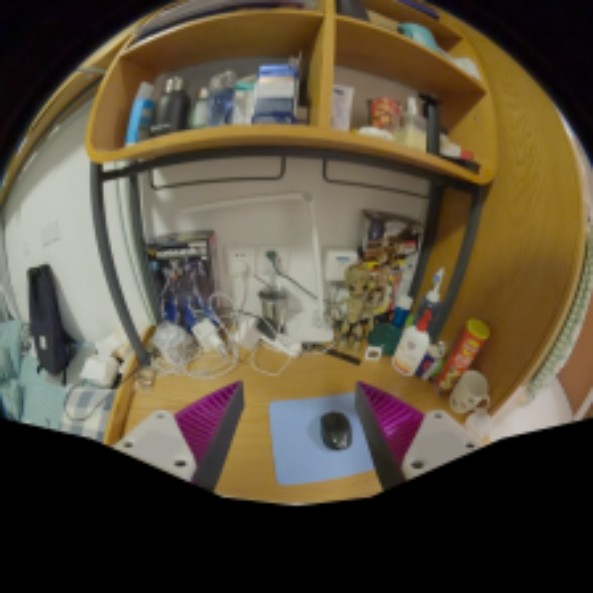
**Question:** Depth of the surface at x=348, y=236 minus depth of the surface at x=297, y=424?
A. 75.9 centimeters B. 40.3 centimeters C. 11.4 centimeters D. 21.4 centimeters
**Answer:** D

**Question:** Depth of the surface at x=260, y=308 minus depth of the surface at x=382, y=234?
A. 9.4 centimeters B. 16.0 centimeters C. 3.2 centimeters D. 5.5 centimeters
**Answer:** B

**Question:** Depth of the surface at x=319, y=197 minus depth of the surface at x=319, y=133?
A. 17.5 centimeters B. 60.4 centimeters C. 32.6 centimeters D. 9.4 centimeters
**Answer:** C

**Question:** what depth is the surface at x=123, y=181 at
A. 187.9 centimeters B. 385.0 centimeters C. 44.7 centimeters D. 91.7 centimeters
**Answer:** C

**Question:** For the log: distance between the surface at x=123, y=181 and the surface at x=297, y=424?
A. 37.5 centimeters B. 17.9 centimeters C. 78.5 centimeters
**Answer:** C

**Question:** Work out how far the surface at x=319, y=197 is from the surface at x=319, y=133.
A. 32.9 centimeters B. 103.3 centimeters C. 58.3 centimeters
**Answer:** A

